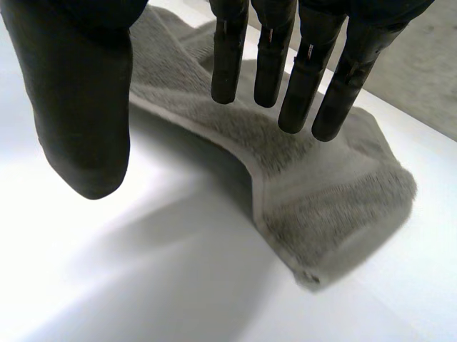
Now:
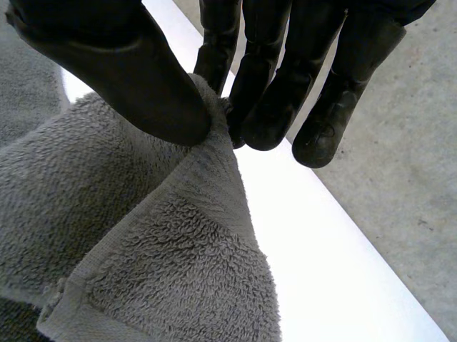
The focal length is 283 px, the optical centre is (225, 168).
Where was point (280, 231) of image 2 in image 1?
[441, 181]
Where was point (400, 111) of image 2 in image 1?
out of view
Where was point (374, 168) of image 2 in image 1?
out of view
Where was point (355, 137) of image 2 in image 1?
out of view
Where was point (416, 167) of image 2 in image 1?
out of view
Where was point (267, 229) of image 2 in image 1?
[428, 179]
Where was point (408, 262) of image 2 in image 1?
out of view
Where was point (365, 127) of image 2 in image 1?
out of view
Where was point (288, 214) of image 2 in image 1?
[435, 165]
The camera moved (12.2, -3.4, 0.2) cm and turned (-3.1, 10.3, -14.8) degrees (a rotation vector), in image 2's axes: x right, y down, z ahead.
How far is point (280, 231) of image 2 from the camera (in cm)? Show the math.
Match in image 1: (441, 181)
Lens distortion: small
Without the rotation = (441, 181) rotated by (3.1, -10.3, 14.8) degrees = (362, 208)
Parallax in x = 362 − 280 = 82 px
Pixels from centre = 362 − 225 = 137 px
Depth = (focal length × move right − pixels from centre × move ahead) ÷ parallax = (283 × 12.2 − 137 × 0.2) ÷ 82 = (3452.6 − 27.4) ÷ 82 = 3425.2 ÷ 82 = 41.8 cm
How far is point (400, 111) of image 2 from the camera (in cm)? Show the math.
Match in image 1: out of view, so can't triangulate
Depth by eye ≈ 52.7 cm
